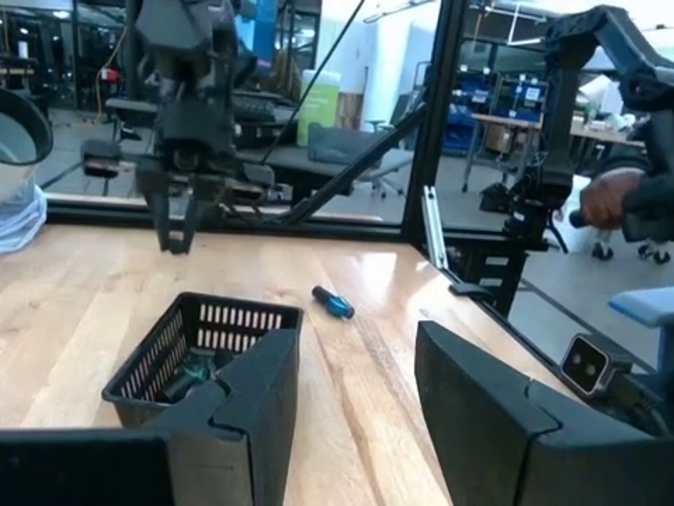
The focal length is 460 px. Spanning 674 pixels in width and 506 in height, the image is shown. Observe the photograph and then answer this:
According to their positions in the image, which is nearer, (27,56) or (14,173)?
(14,173)

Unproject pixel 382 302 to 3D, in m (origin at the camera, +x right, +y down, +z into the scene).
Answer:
(0.057, 0.063, 0.579)

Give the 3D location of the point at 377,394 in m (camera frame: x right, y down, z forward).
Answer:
(0.035, 0.124, 0.400)

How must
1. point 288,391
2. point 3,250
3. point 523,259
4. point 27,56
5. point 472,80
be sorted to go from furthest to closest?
point 472,80 > point 27,56 > point 523,259 > point 3,250 > point 288,391

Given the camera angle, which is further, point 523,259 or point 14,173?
point 523,259

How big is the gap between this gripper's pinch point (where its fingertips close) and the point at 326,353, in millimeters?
349

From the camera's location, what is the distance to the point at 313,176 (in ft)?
3.518

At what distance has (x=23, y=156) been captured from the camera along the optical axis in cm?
57.4

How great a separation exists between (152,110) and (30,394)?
1.031 m

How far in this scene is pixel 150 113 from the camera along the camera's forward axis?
3.962 ft

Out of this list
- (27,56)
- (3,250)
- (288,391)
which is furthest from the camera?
(27,56)

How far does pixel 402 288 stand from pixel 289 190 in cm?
55.8

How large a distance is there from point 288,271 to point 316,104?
0.802 m

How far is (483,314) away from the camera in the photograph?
0.591 m

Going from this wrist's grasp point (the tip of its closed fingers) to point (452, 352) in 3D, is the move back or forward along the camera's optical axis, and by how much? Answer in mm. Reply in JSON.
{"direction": "back", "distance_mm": 22}

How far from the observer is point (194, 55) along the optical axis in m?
0.374

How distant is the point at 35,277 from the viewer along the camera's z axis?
503mm

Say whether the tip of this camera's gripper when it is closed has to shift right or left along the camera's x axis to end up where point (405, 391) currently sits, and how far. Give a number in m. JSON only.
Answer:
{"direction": "right", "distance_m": 0.057}

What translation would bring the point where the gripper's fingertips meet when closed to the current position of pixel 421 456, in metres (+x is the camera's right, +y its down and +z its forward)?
(0.059, 0.131, 0.229)

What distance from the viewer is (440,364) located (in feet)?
0.293

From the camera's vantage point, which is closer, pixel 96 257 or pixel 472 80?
pixel 96 257

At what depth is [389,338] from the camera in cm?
49.6

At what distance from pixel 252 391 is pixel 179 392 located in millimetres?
314

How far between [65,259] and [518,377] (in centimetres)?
61.6

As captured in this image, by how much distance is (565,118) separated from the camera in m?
0.790

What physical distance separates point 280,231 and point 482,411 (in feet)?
2.310

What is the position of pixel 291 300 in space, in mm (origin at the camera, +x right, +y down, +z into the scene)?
(-56, 57, 549)
